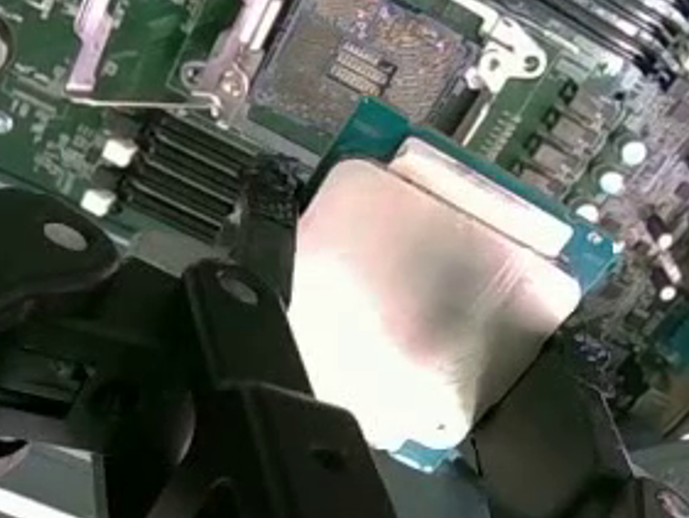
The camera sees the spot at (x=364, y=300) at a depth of 14.6 centimeters.
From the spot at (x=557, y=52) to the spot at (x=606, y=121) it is 3.0 centimeters.
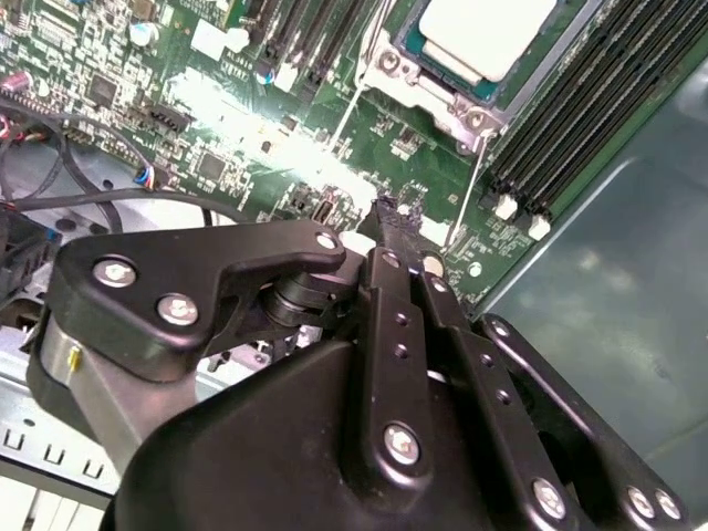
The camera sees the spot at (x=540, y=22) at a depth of 17.3 centimeters.
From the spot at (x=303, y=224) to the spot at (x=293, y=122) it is 10.5 centimeters.
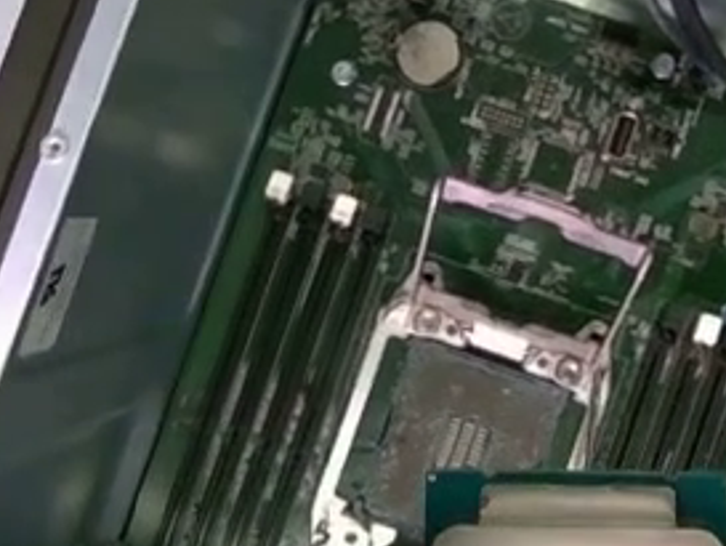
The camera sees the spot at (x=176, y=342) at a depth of 33.4 centimeters.
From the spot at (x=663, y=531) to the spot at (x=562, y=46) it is 20.5 centimeters.
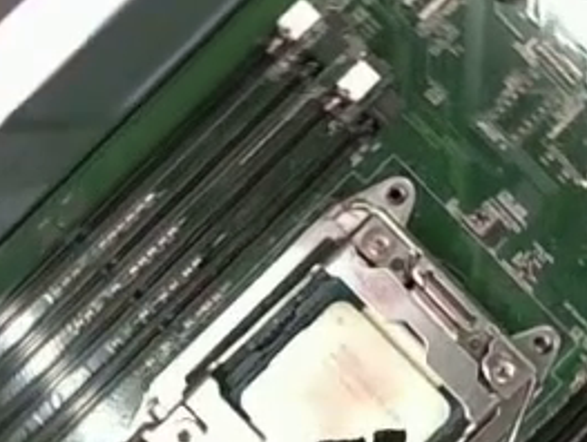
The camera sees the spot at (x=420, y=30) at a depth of 22.7 centimeters.
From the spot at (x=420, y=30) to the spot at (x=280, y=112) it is 4.3 centimeters.
